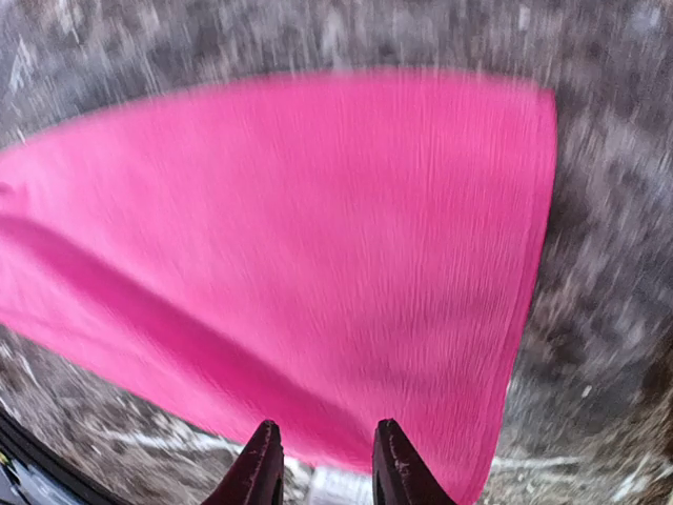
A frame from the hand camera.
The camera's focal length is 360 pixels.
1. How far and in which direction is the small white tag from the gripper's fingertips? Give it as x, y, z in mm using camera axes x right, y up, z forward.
(3, -51, 43)
